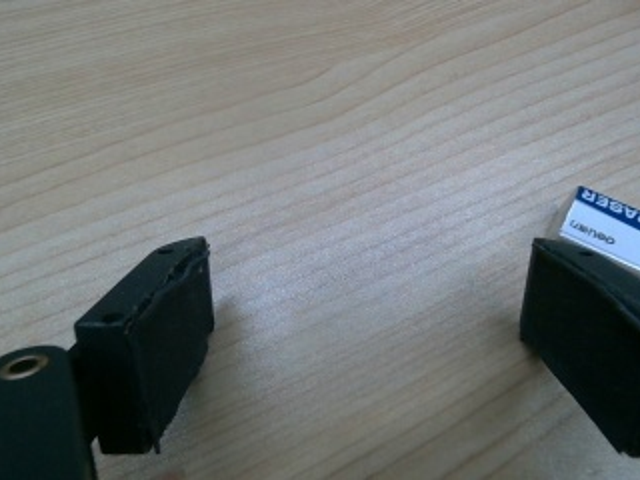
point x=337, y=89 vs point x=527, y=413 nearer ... Point x=527, y=413
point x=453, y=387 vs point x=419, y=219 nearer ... Point x=453, y=387
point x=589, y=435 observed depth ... 9 cm
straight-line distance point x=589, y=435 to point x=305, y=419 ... 6 cm
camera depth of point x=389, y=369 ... 10 cm
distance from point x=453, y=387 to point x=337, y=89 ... 10 cm
